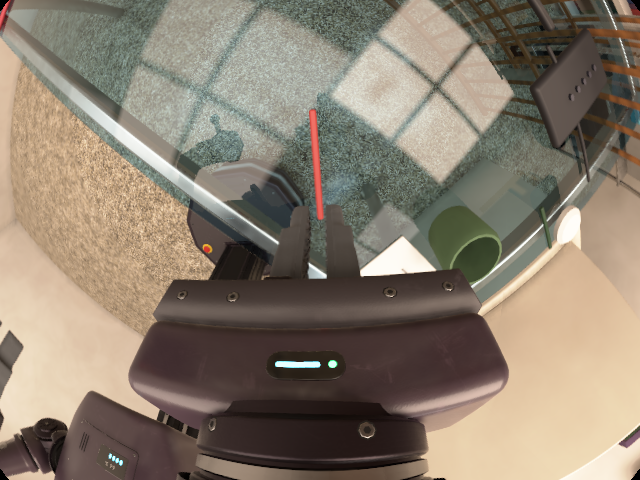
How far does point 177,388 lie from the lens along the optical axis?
0.044 meters

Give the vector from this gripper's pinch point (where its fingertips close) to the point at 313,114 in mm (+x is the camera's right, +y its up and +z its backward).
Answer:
(-6, 122, -71)

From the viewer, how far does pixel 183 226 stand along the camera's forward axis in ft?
4.026

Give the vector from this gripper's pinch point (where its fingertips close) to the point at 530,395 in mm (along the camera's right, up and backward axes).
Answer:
(566, -432, -190)

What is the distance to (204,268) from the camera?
1399 mm

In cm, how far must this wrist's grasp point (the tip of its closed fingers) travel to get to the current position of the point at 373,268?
23.7

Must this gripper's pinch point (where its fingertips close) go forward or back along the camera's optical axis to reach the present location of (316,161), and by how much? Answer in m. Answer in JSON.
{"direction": "forward", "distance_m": 0.102}

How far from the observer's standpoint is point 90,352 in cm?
139.2

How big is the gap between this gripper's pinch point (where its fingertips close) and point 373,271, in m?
0.242

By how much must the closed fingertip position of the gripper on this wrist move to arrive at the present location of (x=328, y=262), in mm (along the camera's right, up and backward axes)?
(5, -25, 57)

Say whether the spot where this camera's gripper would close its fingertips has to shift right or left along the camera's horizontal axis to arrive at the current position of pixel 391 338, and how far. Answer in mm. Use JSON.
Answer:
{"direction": "right", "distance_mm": 20}

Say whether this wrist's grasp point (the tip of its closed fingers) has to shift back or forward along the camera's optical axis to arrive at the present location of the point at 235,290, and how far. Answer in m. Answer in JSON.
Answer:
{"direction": "back", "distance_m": 0.088}

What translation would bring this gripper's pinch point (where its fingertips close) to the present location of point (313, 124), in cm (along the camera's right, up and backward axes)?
(-0.6, 11.2, -7.8)

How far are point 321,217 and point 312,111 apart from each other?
0.438ft

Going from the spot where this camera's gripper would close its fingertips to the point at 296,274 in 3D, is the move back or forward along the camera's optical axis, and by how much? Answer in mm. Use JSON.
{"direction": "back", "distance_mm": 63}

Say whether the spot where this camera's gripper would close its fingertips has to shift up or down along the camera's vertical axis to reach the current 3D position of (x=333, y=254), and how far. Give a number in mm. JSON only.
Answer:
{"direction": "down", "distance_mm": 22}

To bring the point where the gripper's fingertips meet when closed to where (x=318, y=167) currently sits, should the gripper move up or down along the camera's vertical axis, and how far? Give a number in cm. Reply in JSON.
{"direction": "up", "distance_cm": 7.0}

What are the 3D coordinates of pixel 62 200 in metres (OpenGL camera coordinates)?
(-2.096, 0.322, -1.081)
